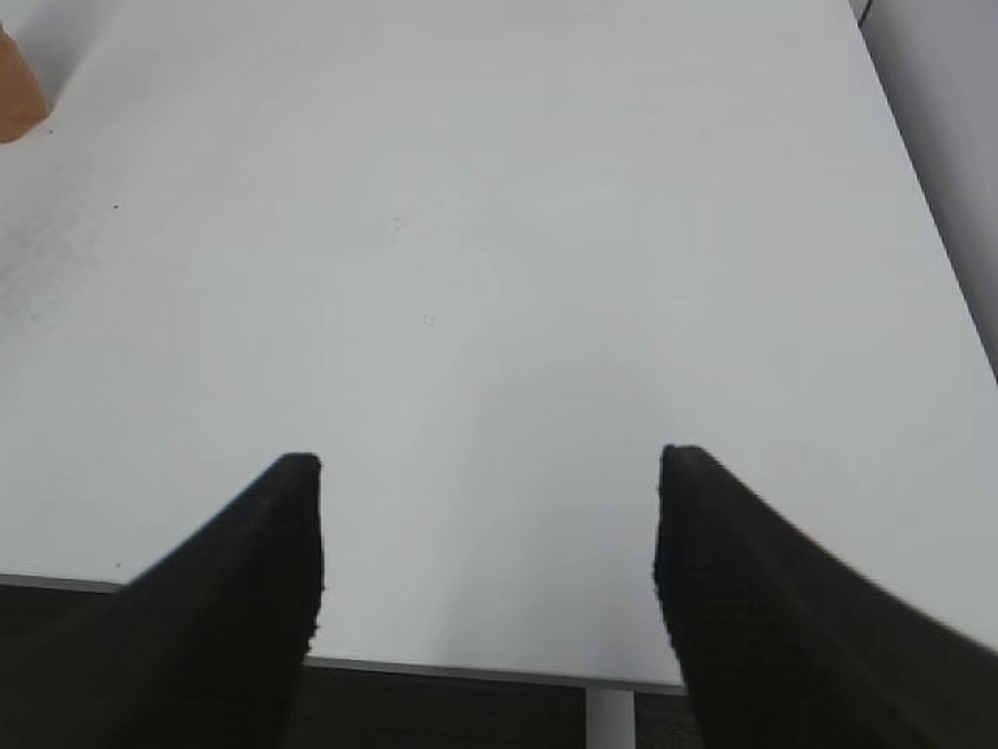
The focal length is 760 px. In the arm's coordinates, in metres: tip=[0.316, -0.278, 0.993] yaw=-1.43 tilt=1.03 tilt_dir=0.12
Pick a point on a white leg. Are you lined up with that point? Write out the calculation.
White leg: at (608, 720)
Going straight down, the gripper lands at: (465, 733)
Error right in the image ≈ 0.065 m
Error up in the image ≈ 0.011 m
Image right, in the arm's axes = (cos(yaw), sin(yaw)) = (cos(-1.43), sin(-1.43)) = (0.140, -0.990)
Image up, in the arm's axes = (-sin(yaw), cos(yaw)) = (0.990, 0.140)
Move = error right * image right + error up * image up = 0.065 * (0.140, -0.990) + 0.011 * (0.990, 0.140) = (0.020, -0.063) m
New position = tip + move = (0.316, -0.278) + (0.020, -0.063) = (0.336, -0.341) m
Length of the move = sqrt(0.020^2 + (-0.063)^2) = 0.066 m
Lined up (within 0.02 m)? 0.066 >= 0.02, so no
